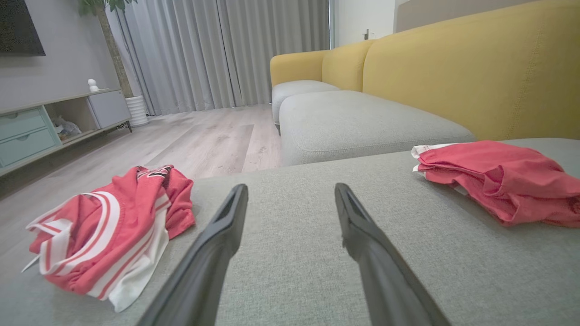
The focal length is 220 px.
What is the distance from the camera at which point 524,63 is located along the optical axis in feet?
1.762

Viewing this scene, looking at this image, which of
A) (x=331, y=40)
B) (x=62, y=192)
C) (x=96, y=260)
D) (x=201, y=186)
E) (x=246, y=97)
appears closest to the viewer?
(x=96, y=260)

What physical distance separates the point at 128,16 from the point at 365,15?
314.3cm

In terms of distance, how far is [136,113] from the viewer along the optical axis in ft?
8.962

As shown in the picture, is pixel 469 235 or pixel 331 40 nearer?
pixel 469 235

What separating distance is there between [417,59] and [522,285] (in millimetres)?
1037

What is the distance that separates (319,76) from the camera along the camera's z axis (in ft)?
8.679

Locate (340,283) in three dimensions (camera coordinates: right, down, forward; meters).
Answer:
(0.043, 0.096, 0.190)

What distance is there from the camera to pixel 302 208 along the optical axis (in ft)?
0.950

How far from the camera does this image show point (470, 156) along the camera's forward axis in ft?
0.887

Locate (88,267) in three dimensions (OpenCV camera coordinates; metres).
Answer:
(-0.185, 0.087, 0.194)

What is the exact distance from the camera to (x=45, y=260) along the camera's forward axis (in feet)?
0.648

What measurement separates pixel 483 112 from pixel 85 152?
9.234 feet

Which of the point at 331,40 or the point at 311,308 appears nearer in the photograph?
the point at 311,308

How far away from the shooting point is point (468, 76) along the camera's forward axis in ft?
2.278

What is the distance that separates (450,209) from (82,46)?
3507 millimetres

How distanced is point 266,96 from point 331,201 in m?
3.464

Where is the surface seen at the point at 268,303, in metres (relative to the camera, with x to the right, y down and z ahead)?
(-0.018, 0.108, 0.182)

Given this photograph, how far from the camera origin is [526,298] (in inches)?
6.38

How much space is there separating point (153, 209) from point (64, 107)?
2662 mm

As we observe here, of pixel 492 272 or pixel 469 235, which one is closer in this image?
pixel 492 272

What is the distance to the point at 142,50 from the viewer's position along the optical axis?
10.211 ft

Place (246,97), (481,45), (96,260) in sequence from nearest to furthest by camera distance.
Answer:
(96,260) < (481,45) < (246,97)
